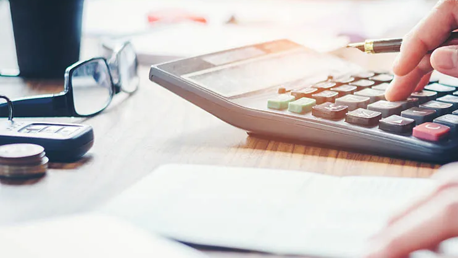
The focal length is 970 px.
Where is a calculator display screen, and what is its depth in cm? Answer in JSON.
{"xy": [262, 72], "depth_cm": 55.5}
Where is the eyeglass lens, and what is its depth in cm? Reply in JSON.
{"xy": [91, 87], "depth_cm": 58.9}
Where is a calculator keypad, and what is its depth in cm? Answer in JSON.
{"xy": [404, 116], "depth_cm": 47.9}
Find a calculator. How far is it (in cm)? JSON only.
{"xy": [345, 104], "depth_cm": 49.4}
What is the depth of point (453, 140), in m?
0.46
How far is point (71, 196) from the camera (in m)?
0.42
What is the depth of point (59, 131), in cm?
46.9
